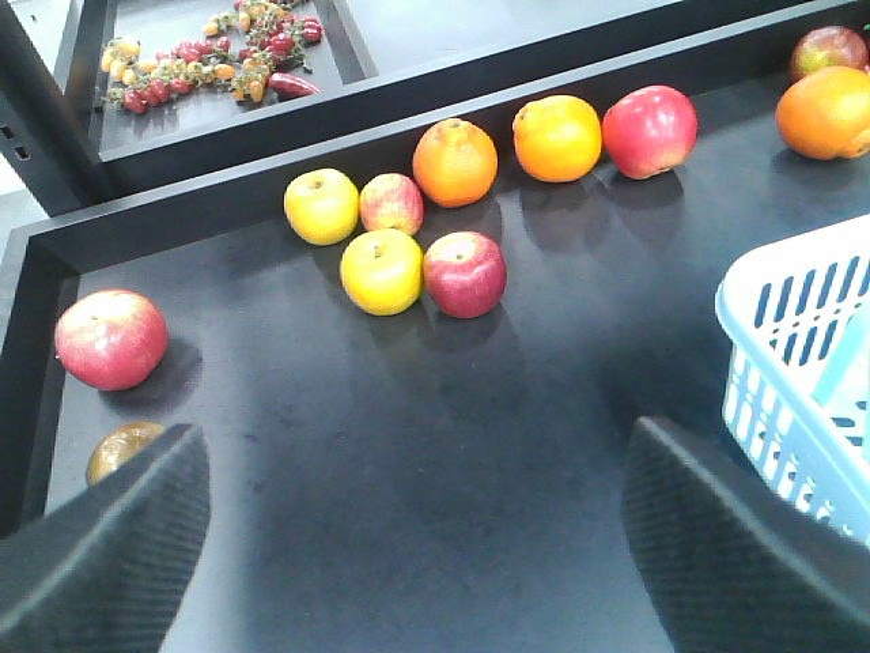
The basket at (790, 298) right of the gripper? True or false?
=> True
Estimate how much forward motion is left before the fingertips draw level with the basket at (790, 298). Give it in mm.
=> 333
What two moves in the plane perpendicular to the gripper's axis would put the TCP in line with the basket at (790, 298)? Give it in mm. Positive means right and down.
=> (263, 103)
